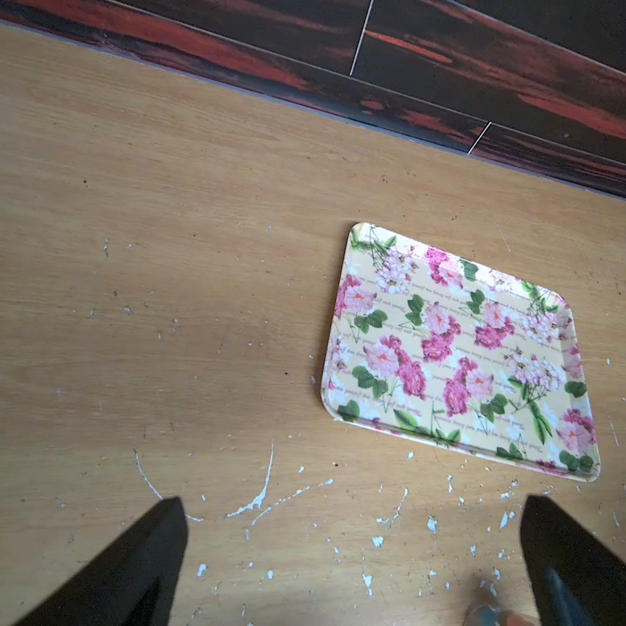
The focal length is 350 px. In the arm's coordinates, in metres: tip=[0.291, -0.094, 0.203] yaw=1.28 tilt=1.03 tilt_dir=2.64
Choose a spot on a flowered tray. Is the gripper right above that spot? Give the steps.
Flowered tray: at (454, 359)
Going straight down, the gripper lands at: (259, 528)
Gap right in the image ≈ 0.179 m
Gap up in the image ≈ 0.143 m
Image right, in the arm's axes = (cos(yaw), sin(yaw)) = (cos(1.28), sin(1.28)) = (0.287, 0.958)
Image up, in the arm's axes = (-sin(yaw), cos(yaw)) = (-0.958, 0.287)
Move = gap right × image right + gap up × image up = 0.179 × (0.287, 0.958) + 0.143 × (-0.958, 0.287) = (-0.086, 0.213) m
New position = tip + move = (0.291, -0.094) + (-0.086, 0.213) = (0.205, 0.119) m
Length of the move = √((-0.086)² + 0.213²) = 0.230 m
Lined up (within 0.02 m)? 0.230 ≥ 0.02, so no
